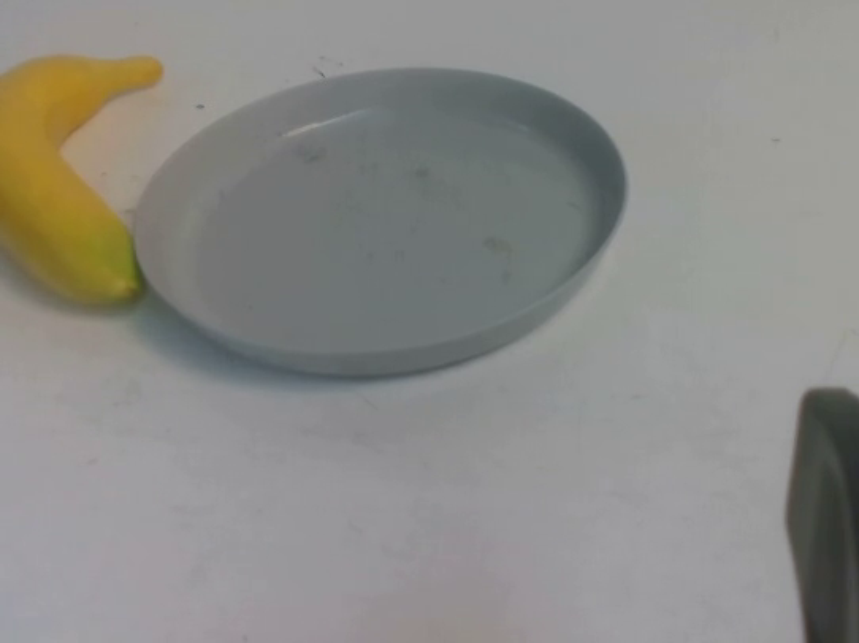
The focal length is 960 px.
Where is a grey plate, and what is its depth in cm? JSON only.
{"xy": [385, 222], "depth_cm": 39.6}
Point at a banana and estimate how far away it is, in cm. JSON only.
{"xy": [61, 232], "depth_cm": 35.0}
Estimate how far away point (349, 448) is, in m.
0.310
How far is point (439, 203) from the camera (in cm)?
40.5
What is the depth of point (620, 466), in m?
0.301
